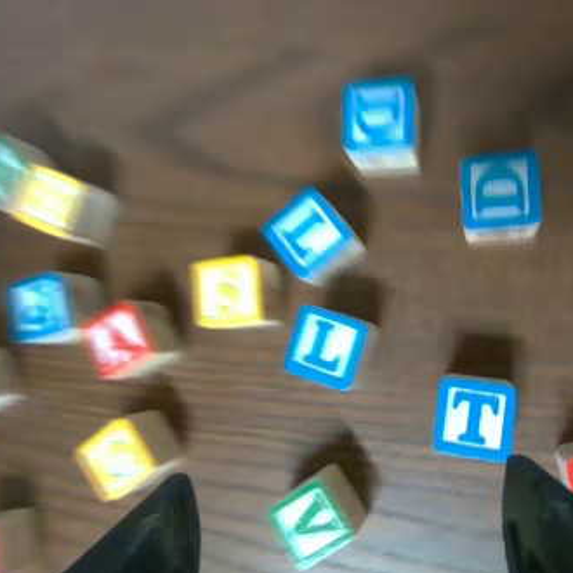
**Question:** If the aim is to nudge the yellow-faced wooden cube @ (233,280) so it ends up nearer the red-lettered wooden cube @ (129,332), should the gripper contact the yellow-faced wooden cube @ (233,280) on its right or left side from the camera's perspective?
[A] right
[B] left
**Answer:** [A]

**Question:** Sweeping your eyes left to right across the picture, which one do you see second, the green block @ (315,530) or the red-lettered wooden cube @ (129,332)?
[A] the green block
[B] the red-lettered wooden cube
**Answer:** [A]

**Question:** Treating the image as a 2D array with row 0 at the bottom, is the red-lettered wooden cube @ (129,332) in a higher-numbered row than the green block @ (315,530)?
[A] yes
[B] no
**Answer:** [A]

